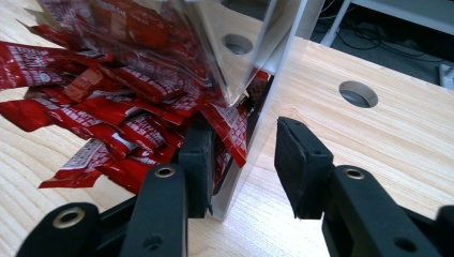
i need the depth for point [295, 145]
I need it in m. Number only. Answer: 0.084
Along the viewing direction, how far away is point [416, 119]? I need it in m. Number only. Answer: 0.281
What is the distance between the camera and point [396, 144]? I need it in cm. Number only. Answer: 25.4
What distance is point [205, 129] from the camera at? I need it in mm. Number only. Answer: 87
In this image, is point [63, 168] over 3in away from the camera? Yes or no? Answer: yes
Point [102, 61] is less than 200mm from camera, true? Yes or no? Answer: yes
